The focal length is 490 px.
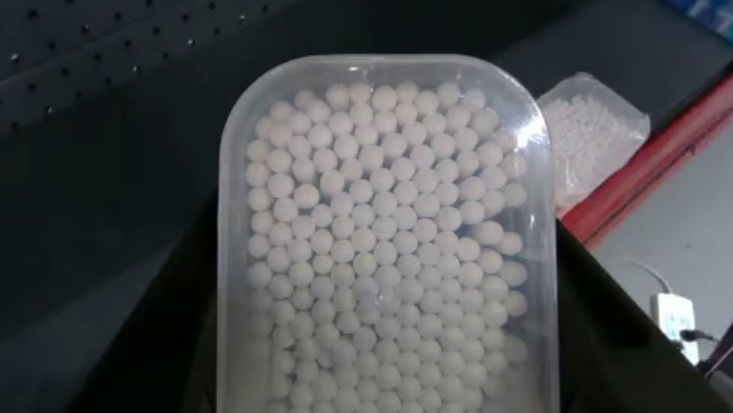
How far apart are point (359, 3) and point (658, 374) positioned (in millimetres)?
448

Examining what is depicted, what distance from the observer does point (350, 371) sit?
0.325 feet

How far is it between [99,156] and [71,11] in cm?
9.9

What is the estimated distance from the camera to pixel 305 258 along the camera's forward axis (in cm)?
10.0

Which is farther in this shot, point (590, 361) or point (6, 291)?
point (6, 291)

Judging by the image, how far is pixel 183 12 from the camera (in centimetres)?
38.3

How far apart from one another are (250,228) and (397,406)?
4.7cm

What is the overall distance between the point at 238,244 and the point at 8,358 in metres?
0.262

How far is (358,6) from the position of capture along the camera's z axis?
46.9cm

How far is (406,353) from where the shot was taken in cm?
10.0

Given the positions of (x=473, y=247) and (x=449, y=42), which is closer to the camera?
(x=473, y=247)

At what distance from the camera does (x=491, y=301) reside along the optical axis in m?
0.103

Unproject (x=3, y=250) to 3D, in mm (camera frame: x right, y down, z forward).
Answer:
(-234, 29, 307)

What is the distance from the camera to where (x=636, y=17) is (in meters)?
0.509

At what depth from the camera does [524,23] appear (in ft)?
1.594

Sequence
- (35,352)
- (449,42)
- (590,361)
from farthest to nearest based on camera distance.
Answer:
(449,42)
(35,352)
(590,361)

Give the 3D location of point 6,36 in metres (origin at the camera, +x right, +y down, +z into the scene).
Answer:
(-0.231, -0.109, 0.308)

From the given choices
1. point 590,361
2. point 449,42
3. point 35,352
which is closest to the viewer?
point 590,361

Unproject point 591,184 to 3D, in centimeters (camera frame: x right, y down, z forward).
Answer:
(13.3, -1.2, 30.0)

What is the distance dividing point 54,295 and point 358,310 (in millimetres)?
274

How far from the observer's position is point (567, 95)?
1.047 feet

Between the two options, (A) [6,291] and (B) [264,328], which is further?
(A) [6,291]

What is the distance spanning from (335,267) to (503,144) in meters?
0.044
